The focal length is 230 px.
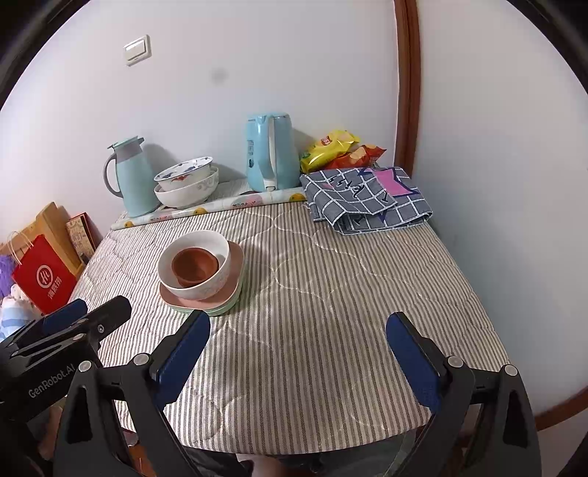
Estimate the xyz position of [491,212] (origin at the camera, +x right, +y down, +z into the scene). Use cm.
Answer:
(42.1, -8.2, 35.8)

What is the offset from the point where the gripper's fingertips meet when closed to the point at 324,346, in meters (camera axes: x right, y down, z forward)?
(0.033, 0.091, 0.150)

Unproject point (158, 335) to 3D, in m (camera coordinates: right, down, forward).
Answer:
(-0.222, 0.136, 0.292)

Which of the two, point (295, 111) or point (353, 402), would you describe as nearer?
point (353, 402)

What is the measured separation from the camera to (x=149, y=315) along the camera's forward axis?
32.2 cm

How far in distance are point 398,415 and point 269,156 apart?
20.13 inches

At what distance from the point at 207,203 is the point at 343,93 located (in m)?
0.50

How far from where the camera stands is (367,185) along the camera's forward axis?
0.49 meters

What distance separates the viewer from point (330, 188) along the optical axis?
0.48 m

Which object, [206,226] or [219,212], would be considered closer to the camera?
[206,226]

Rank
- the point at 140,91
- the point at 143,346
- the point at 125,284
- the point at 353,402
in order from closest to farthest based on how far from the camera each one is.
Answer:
the point at 353,402, the point at 143,346, the point at 125,284, the point at 140,91

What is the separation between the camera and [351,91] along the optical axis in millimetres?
541

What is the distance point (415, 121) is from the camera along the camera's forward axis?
0.56 metres

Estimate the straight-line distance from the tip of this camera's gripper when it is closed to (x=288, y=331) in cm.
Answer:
18.7

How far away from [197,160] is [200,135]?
0.269ft

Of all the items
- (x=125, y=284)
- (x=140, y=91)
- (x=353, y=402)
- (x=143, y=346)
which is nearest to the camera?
(x=353, y=402)

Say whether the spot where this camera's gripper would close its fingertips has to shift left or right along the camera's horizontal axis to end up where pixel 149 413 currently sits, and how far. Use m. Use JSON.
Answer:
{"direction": "left", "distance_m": 0.046}

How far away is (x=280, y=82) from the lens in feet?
1.67

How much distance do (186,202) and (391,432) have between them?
616 mm

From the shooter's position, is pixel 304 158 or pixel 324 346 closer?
pixel 324 346

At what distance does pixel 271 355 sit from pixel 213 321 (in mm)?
106

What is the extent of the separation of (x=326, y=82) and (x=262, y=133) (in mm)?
295

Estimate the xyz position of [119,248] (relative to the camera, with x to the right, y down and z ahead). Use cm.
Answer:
(-47.9, -0.3, 46.4)

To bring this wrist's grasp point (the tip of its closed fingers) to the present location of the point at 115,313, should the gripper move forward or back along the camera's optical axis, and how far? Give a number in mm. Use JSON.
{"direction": "back", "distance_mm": 21}

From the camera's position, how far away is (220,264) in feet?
1.10

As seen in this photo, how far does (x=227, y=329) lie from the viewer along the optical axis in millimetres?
303

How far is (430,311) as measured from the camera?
29.9 cm
